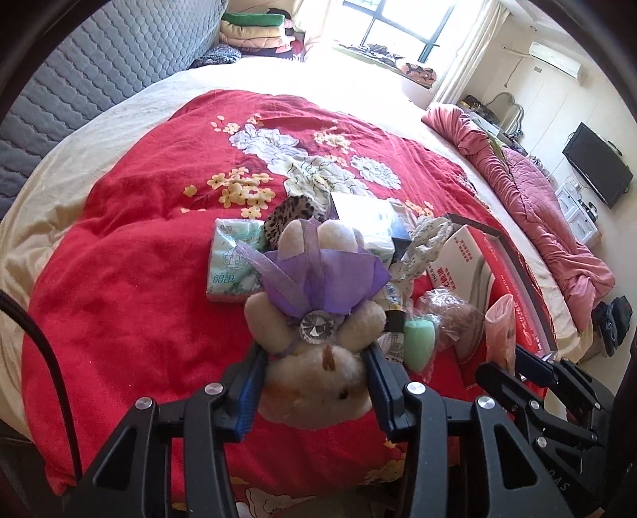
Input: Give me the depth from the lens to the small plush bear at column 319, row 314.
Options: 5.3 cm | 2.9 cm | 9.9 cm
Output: 9.9 cm
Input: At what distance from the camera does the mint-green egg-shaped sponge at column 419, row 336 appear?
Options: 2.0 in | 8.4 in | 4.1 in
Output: 8.4 in
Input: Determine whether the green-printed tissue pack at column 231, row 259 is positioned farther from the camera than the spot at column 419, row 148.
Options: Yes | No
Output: No
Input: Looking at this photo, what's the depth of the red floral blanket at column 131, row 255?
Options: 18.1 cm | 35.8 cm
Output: 18.1 cm
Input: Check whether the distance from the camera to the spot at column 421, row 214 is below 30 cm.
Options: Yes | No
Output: No
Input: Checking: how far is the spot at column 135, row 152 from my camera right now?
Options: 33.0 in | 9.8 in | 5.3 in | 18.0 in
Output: 9.8 in
